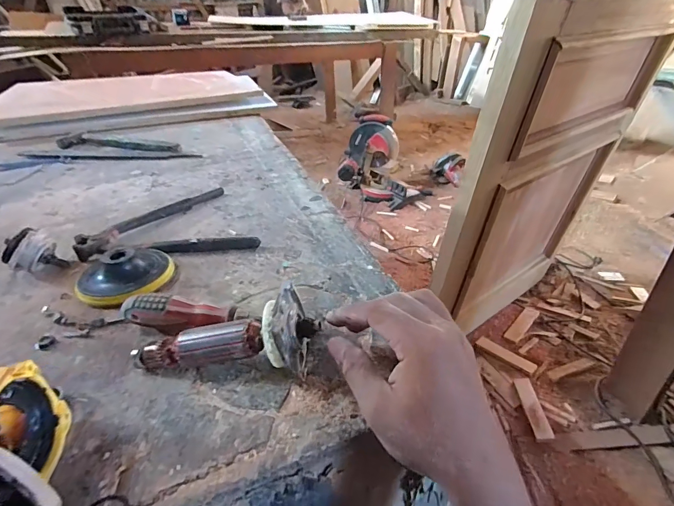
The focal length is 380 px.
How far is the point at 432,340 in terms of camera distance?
0.815 ft

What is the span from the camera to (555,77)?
0.724 m

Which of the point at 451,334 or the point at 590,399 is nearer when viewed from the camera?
the point at 451,334

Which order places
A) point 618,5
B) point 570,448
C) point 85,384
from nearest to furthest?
point 85,384
point 618,5
point 570,448

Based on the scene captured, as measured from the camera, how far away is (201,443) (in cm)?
27.9

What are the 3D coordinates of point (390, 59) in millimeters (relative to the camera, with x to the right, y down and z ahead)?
(368, -1290, 2534)

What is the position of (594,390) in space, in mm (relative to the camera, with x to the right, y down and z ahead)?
(752, 402, 1042)

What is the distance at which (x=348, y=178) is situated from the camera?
240.5cm

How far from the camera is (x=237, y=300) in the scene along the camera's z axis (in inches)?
16.34

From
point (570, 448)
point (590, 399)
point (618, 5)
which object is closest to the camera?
point (618, 5)

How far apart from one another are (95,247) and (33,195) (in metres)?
0.284

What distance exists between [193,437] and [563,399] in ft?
3.742

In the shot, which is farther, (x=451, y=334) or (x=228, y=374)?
(x=228, y=374)

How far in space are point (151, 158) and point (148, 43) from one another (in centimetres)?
172.4

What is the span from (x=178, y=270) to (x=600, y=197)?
2.469m

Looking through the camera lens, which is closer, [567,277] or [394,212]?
[567,277]

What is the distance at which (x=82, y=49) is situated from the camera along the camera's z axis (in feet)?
6.877

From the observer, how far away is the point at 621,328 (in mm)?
1286

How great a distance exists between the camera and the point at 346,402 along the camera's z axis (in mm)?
295

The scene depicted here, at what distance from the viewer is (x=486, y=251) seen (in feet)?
3.385

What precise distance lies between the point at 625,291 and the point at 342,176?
162.1 centimetres

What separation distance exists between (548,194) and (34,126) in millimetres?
1346

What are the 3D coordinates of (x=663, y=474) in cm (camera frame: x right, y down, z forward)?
(78.0, 52.8, 83.2)
